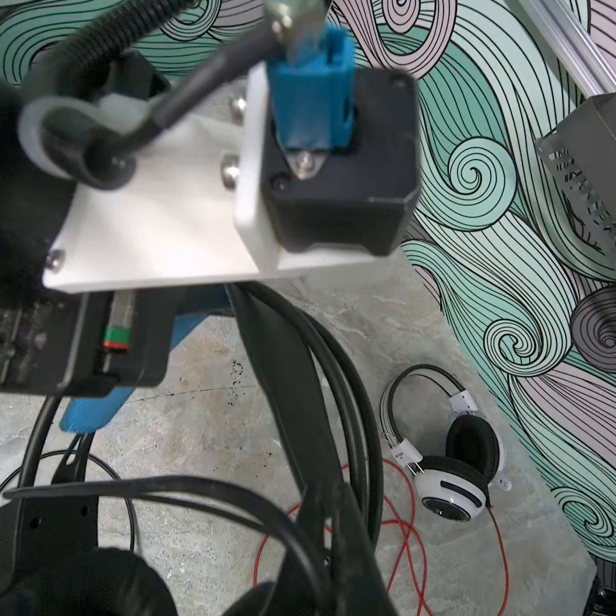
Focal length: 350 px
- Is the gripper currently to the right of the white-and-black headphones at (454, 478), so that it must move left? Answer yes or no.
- no
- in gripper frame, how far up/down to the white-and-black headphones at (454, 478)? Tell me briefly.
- You'd move 32.3 cm down.
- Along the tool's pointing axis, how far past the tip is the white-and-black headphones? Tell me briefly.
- About 25.7 cm along the axis.
